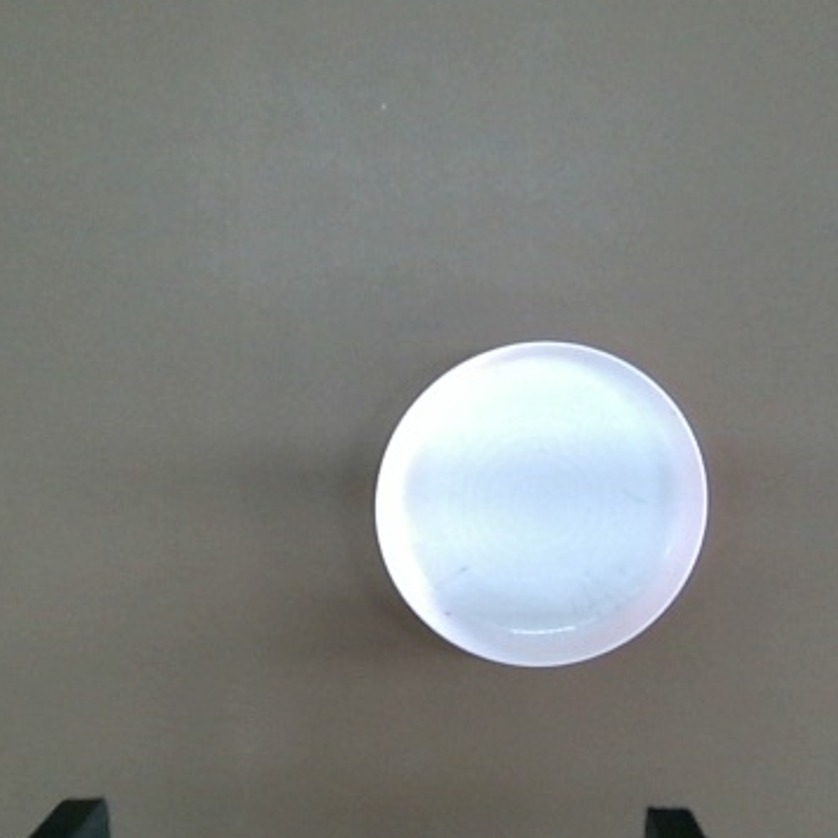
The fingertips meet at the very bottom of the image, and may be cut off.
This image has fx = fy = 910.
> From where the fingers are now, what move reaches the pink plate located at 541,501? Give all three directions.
Right: 6.9 centimeters, up: 1.6 centimeters, forward: 36.1 centimeters.
